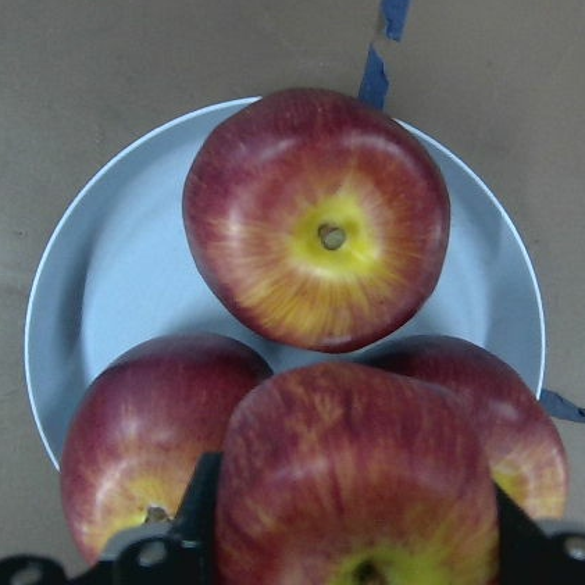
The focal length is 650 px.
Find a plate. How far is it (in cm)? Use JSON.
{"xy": [116, 285], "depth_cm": 23.5}
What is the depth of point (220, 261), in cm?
17.4
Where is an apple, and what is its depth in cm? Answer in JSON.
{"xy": [317, 202], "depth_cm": 16.7}
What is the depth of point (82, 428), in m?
0.192
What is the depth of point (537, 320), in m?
0.223
